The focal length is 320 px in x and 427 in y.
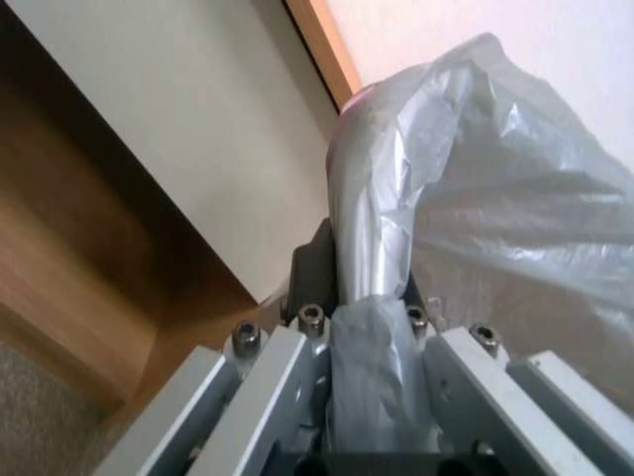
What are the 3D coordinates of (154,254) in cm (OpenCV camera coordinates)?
(-25.3, 2.0, 49.9)

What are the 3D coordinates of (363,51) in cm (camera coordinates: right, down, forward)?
(7.9, -22.8, 52.3)

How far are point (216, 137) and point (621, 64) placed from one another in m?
0.69

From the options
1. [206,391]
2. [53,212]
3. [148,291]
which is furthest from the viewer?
[148,291]

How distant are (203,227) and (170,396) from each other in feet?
0.71

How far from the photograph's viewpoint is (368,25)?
506 mm

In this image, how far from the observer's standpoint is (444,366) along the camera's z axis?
0.278ft

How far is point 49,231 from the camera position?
0.38m

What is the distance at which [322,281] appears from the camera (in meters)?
0.11

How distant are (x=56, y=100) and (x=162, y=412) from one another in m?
0.53

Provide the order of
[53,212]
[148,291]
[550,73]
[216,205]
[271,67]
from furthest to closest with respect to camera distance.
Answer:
1. [550,73]
2. [148,291]
3. [53,212]
4. [216,205]
5. [271,67]

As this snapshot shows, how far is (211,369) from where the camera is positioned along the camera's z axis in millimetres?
80

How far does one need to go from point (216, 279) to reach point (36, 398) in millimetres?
220

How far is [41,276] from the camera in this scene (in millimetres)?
354

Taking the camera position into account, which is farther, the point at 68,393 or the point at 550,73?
the point at 550,73

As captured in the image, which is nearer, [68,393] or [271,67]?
[271,67]

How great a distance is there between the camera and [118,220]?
46.6 cm

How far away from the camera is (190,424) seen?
7.2 cm

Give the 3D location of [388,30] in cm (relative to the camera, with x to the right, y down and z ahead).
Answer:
(11.7, -24.8, 51.0)

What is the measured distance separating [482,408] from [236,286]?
0.33m

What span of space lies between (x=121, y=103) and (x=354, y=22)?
386 millimetres

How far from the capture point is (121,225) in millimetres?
466
